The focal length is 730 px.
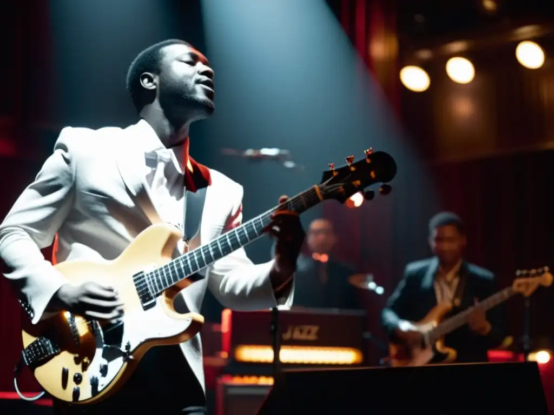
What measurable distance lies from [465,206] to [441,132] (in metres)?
0.87

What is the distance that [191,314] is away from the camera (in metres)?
2.32

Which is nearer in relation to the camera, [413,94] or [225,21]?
[225,21]

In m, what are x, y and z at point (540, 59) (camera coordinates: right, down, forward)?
(2.27, -1.28, 6.26)

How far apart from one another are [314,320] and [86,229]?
2.90 m

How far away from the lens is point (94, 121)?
5.89 meters

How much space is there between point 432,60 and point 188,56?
581cm

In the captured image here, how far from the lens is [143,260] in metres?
2.45

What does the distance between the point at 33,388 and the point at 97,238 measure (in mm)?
3498

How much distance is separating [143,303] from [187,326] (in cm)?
20

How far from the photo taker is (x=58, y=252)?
262 cm

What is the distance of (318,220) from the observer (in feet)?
20.8

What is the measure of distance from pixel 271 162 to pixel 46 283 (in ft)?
16.6

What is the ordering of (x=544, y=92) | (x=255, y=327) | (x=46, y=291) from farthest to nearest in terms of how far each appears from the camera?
(x=544, y=92) → (x=255, y=327) → (x=46, y=291)

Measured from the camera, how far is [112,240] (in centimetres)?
251

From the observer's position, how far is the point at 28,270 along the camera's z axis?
7.96 feet

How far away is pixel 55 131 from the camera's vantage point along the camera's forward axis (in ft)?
19.0

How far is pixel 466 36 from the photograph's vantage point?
7.74 meters

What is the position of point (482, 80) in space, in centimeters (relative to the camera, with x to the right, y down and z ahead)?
(216, -134, 764)

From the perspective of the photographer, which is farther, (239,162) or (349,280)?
(239,162)

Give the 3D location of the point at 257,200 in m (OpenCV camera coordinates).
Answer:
(-0.20, -0.08, 7.51)

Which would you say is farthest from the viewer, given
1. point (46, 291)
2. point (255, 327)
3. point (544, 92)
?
point (544, 92)

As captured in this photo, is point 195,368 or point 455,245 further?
point 455,245
